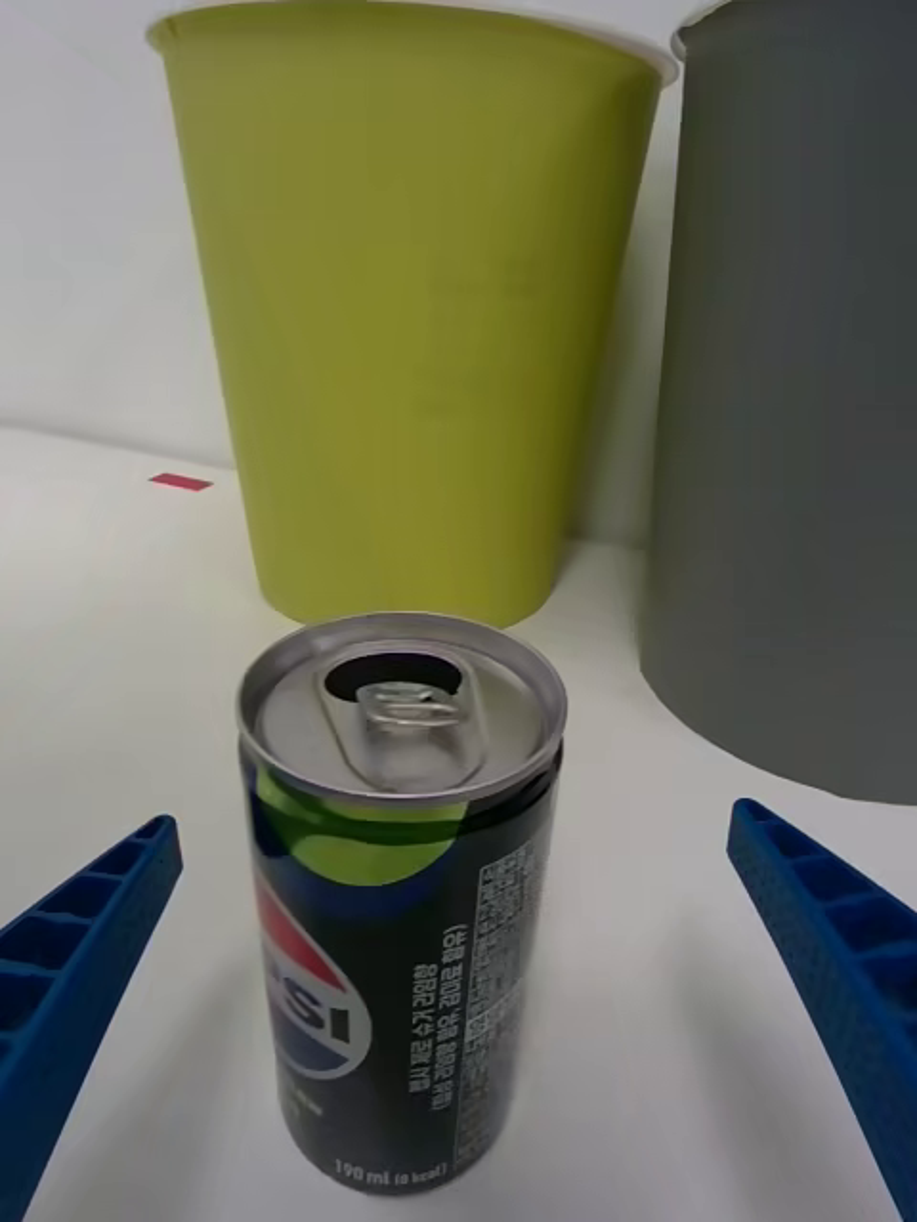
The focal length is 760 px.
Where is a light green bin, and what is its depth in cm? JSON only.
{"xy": [409, 277], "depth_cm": 25.9}
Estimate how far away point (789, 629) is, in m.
0.245
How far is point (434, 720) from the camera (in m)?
0.117
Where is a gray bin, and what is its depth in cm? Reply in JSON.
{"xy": [782, 587], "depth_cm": 24.0}
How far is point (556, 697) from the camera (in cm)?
11.9
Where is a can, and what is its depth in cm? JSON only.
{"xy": [400, 816], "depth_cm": 10.0}
